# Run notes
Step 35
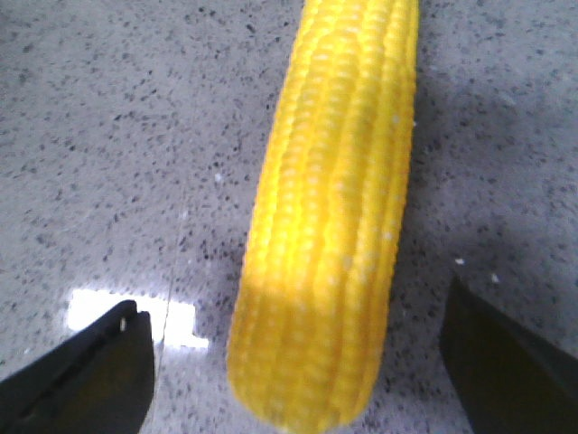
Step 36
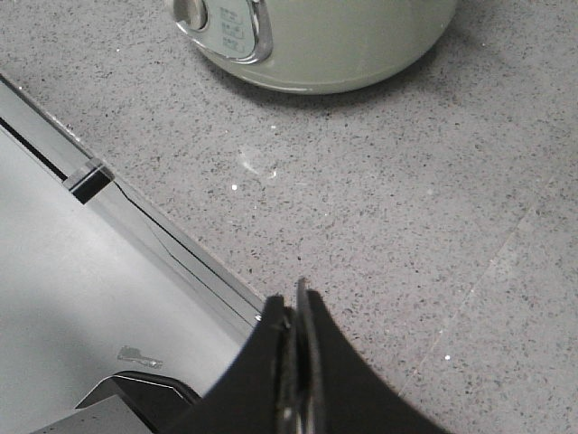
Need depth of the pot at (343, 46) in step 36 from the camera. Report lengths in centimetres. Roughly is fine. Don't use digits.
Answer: thirty-one centimetres
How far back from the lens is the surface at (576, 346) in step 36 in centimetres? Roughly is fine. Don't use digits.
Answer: twenty-eight centimetres
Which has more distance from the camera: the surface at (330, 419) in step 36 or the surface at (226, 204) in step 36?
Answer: the surface at (226, 204) in step 36
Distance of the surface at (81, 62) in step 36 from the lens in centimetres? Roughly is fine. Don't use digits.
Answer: forty centimetres
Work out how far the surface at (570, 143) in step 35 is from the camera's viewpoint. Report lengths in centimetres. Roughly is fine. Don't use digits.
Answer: eighteen centimetres
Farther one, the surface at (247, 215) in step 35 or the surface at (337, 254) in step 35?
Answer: the surface at (247, 215) in step 35
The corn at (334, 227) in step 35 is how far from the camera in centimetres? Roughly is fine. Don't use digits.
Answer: thirteen centimetres
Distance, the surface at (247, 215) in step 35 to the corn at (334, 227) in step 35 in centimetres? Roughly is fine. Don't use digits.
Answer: six centimetres
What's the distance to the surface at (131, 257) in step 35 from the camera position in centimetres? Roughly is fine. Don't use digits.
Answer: eighteen centimetres
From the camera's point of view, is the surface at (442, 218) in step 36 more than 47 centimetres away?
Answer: no
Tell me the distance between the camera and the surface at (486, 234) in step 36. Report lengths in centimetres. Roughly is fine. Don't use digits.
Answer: thirty-one centimetres
